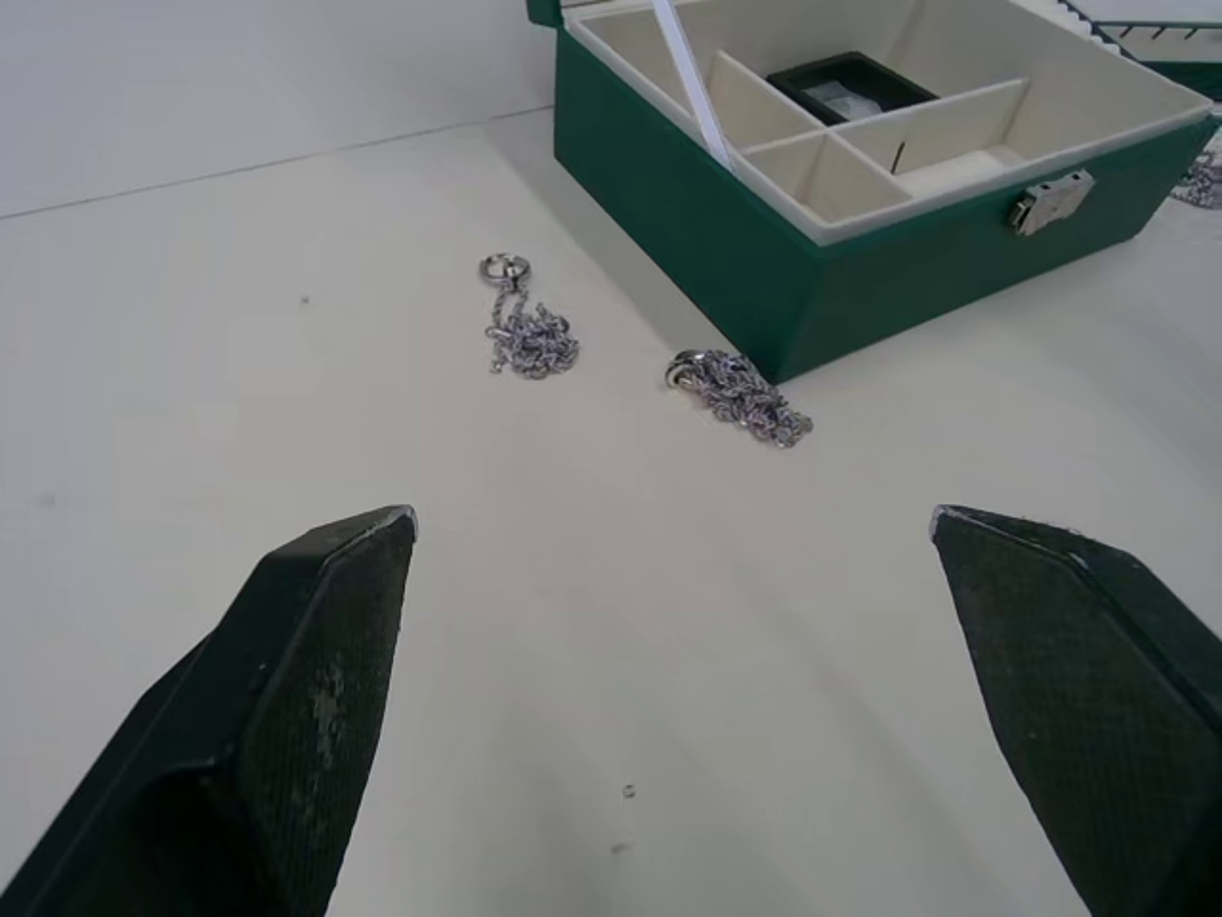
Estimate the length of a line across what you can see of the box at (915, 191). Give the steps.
Actual size ≈ 25.2 cm
Edges: (589, 191), (1167, 191)
Size in pixels = 1167 - 589 = 578 px
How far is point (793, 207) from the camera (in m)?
0.23
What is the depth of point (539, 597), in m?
0.21
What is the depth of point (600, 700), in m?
0.19
